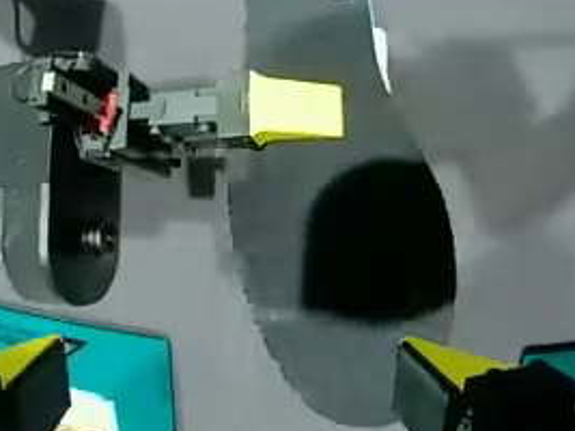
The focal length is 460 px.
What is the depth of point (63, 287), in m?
0.180
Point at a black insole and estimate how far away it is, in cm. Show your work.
Position in the image: (341, 220)
Opposite edges: (229, 184), (410, 136)
Apparent span = sqrt((410 - 229)^2 + (184 - 136)^2) = 187 px
True span ≈ 7.7 cm
Depth = focal length * true span / apparent span = 460 * 7.7 / 187 = 18.9 cm
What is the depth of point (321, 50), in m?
0.191
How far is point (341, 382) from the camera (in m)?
0.170
